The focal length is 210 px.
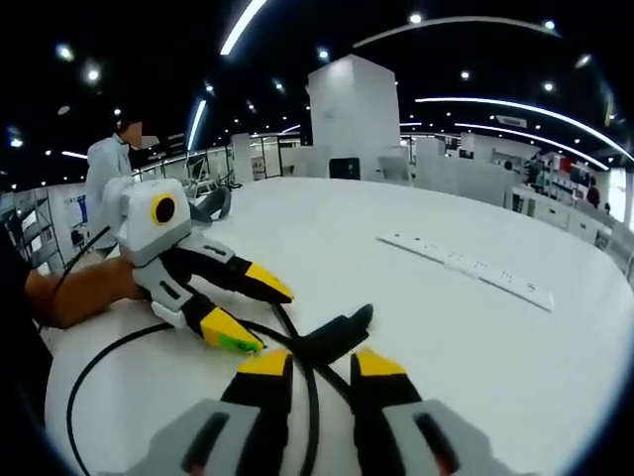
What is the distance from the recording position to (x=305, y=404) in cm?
10.7

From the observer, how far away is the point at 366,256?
286 mm

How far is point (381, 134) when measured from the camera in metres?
2.663

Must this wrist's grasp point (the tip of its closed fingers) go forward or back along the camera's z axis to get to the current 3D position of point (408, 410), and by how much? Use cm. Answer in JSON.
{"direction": "back", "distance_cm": 8.2}

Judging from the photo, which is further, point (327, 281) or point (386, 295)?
point (327, 281)

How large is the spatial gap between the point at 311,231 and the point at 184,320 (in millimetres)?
290

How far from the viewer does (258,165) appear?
5.832 m

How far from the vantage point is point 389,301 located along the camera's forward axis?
194 millimetres

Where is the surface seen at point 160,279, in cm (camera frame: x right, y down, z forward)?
(-13.7, 2.3, 14.1)

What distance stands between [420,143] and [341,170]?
108.4 cm

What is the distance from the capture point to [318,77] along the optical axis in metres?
2.460

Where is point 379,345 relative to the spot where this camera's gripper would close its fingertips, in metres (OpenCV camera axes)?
(0.036, 0.018, 0.020)

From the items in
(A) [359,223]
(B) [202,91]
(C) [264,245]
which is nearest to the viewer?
(C) [264,245]

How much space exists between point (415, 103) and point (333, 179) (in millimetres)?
5059

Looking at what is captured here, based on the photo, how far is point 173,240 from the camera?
0.544ft

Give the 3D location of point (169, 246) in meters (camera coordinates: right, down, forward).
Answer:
(-0.144, -0.006, 0.164)

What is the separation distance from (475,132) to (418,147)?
4.534 m

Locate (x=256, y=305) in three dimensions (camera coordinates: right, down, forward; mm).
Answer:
(-65, 55, 203)

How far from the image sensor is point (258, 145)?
221.94 inches

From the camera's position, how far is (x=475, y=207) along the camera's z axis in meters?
0.535

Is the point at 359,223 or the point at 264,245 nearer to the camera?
the point at 264,245

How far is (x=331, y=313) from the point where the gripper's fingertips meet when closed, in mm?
59

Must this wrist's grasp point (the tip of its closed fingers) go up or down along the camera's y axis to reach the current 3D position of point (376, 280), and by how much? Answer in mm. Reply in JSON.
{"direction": "up", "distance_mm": 24}

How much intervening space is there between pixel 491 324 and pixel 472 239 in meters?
0.230

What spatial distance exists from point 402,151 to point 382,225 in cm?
235.1

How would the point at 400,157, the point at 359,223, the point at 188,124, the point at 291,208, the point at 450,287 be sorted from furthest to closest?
1. the point at 188,124
2. the point at 400,157
3. the point at 291,208
4. the point at 359,223
5. the point at 450,287

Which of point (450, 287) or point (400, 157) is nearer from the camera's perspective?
point (450, 287)
